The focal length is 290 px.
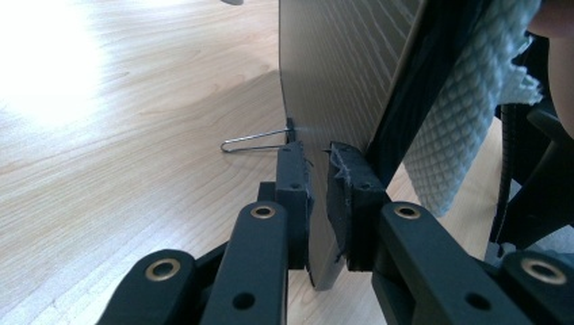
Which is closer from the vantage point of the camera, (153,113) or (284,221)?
(284,221)

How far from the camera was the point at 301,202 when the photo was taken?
0.08 metres

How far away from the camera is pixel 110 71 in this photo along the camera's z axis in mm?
304

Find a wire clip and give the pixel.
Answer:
(253, 142)

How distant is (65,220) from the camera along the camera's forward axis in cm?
20.7

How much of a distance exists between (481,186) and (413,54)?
418 millimetres

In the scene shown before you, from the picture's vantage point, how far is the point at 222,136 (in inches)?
11.92

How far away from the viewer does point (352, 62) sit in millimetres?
111

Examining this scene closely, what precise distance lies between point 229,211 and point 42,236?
0.423 ft

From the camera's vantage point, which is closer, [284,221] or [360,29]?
[284,221]

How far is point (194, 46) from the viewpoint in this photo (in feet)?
1.24

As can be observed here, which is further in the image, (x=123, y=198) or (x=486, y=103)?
(x=123, y=198)

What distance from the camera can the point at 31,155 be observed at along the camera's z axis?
0.23 metres

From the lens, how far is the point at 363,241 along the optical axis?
3.24 inches

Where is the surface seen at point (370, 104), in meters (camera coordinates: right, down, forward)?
(0.026, -0.018, 0.093)

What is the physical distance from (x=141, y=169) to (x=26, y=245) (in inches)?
3.51

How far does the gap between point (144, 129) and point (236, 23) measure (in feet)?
0.83

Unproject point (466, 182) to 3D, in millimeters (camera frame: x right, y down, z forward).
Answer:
(246, 27, 401)
